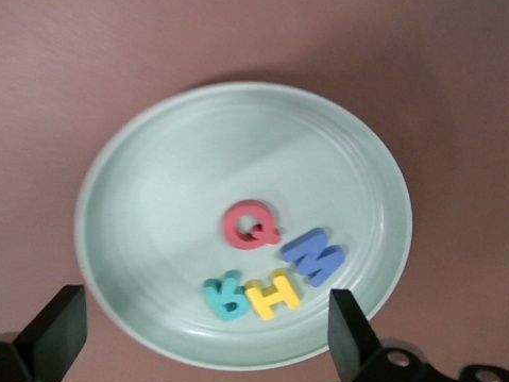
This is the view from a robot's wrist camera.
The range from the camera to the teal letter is 28.1 cm.
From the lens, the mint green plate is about 24.8 cm away.
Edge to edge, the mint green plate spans 19.8 cm.
